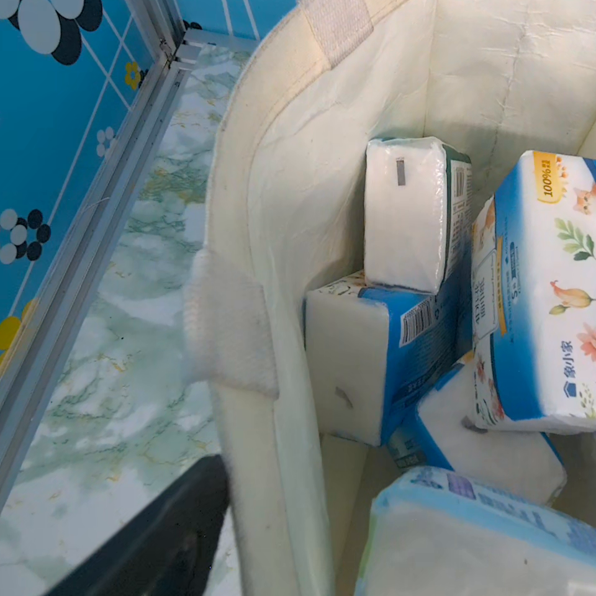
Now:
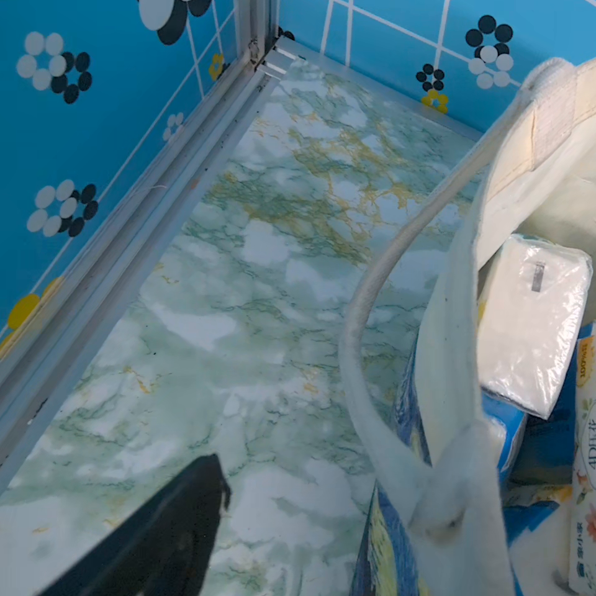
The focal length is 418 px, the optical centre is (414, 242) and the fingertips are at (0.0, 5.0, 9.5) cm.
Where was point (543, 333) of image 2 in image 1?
[417, 221]
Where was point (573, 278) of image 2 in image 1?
[430, 163]
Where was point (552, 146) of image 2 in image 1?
[350, 42]
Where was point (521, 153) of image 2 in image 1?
[309, 54]
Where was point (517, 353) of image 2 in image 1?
[399, 245]
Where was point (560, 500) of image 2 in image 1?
[465, 360]
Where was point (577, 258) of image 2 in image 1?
[430, 145]
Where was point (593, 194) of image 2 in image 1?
[463, 87]
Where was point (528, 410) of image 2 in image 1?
[421, 291]
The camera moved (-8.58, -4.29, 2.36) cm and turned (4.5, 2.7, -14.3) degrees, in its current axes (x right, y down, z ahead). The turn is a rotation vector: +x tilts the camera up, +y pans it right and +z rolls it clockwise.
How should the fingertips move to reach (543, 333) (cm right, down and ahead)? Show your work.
Match in image 1: (417, 221)
Lens distortion: small
Without the rotation = (417, 221) rotated by (-4.5, -2.7, 14.3) degrees = (399, 252)
Parallax in x = 399 - 543 = -144 px
Pixels from centre = 399 - 414 = -15 px
Depth = (focal length × move right - pixels from centre × move ahead) / parallax = (418 × (-8.58) - (-15) × 2.36) / (-144) = (-3586.44 - (-35.4)) / (-144) = -3551.04 / (-144) = 24.7 cm
Right of the camera ≈ 7.6 cm
Down from the camera ≈ 5.1 cm
Offset = (right, down, depth) - fingertips = (7.6, 5.1, 24.7) - (0.0, 5.0, 9.5) = (7.6, 0.1, 15.2) cm
Would the fingertips close on that exact spot? no
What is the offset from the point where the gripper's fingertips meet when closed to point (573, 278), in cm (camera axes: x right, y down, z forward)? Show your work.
Match in image 1: (430, 163)
Lens distortion: small
Without the rotation = (430, 163) rotated by (-4.5, -2.7, 14.3) degrees = (425, 200)
Parallax in x = 425 - 573 = -148 px
Pixels from centre = 425 - 414 = 11 px
Depth = (focal length × move right - pixels from centre × move ahead) / parallax = (418 × (-8.58) - 11 × 2.36) / (-148) = (-3586.44 - 25.96) / (-148) = -3612.4 / (-148) = 24.4 cm
Right of the camera = (x - centre x) × depth / focal length = (573 - 414) × 24.4 / 418 = 9.3 cm
Down from the camera = (y - centre y) × depth / focal length = (278 - 242) × 24.4 / 418 = 2.1 cm
Offset = (right, down, depth) - fingertips = (9.3, 2.1, 24.4) - (0.0, 5.0, 9.5) = (9.3, -2.9, 14.9) cm
Would the fingertips close on that exact spot? no
